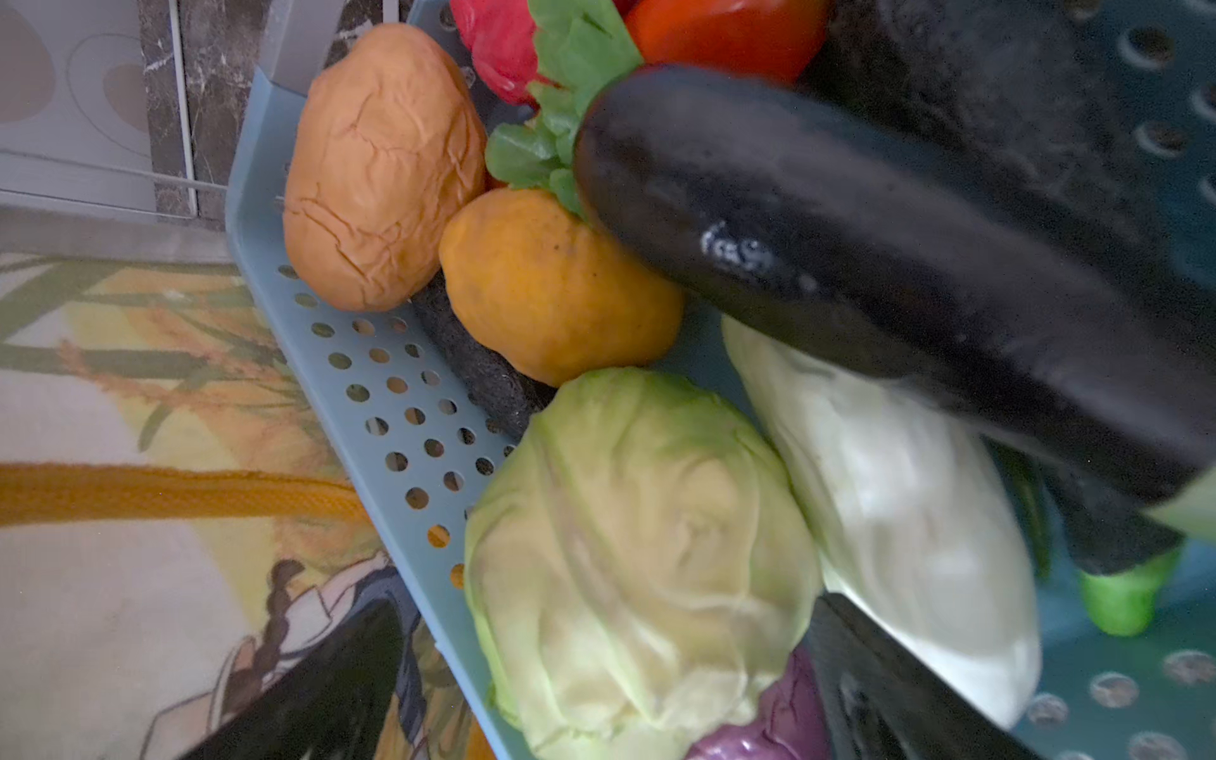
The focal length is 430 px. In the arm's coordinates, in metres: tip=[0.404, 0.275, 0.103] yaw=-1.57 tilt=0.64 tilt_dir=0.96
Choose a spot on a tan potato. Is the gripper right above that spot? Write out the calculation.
Tan potato: pixel (382, 165)
Spot straight below the gripper: (603, 619)
Error right in the image ≈ -0.088 m
Error up in the image ≈ 0.108 m
Image right, in the arm's axes = (cos(yaw), sin(yaw)) = (cos(-1.57), sin(-1.57)) = (0.001, -1.000)
Image up, in the arm's axes = (-sin(yaw), cos(yaw)) = (1.000, 0.001)
Move = error right × image right + error up × image up = -0.088 × (0.001, -1.000) + 0.108 × (1.000, 0.001) = (0.108, 0.088) m
New position = tip + move = (0.404, 0.275) + (0.108, 0.088) = (0.512, 0.363) m
Length of the move = √(0.108² + 0.088²) = 0.139 m
Lined up (within 0.02 m)? 0.139 ≥ 0.02, so no
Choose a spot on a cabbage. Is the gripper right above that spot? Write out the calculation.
Cabbage: pixel (632, 559)
Spot straight below the gripper: (603, 619)
Error right in the image ≈ 0.008 m
Error up in the image ≈ 0.017 m
Image right, in the arm's axes = (cos(yaw), sin(yaw)) = (cos(-1.57), sin(-1.57)) = (0.001, -1.000)
Image up, in the arm's axes = (-sin(yaw), cos(yaw)) = (1.000, 0.001)
Move = error right × image right + error up × image up = 0.008 × (0.001, -1.000) + 0.017 × (1.000, 0.001) = (0.017, -0.008) m
New position = tip + move = (0.404, 0.275) + (0.017, -0.008) = (0.421, 0.267) m
Length of the move = √(0.017² + (-0.008)²) = 0.019 m
Lined up (within 0.02 m)? 0.019 < 0.02, so yes
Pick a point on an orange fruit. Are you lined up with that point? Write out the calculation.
Orange fruit: pixel (559, 290)
Spot straight below the gripper: (603, 619)
Error right in the image ≈ -0.032 m
Error up in the image ≈ 0.070 m
Image right, in the arm's axes = (cos(yaw), sin(yaw)) = (cos(-1.57), sin(-1.57)) = (0.001, -1.000)
Image up, in the arm's axes = (-sin(yaw), cos(yaw)) = (1.000, 0.001)
Move = error right × image right + error up × image up = -0.032 × (0.001, -1.000) + 0.070 × (1.000, 0.001) = (0.070, 0.032) m
New position = tip + move = (0.404, 0.275) + (0.070, 0.032) = (0.474, 0.307) m
Length of the move = √(0.070² + 0.032²) = 0.077 m
Lined up (within 0.02 m)? 0.077 ≥ 0.02, so no
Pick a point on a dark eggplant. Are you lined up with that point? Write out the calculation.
Dark eggplant: pixel (855, 263)
Spot straight below the gripper: (603, 619)
Error right in the image ≈ 0.044 m
Error up in the image ≈ 0.070 m
Image right, in the arm's axes = (cos(yaw), sin(yaw)) = (cos(-1.57), sin(-1.57)) = (0.001, -1.000)
Image up, in the arm's axes = (-sin(yaw), cos(yaw)) = (1.000, 0.001)
Move = error right × image right + error up × image up = 0.044 × (0.001, -1.000) + 0.070 × (1.000, 0.001) = (0.070, -0.044) m
New position = tip + move = (0.404, 0.275) + (0.070, -0.044) = (0.474, 0.231) m
Length of the move = √(0.070² + (-0.044)²) = 0.083 m
Lined up (within 0.02 m)? 0.083 ≥ 0.02, so no
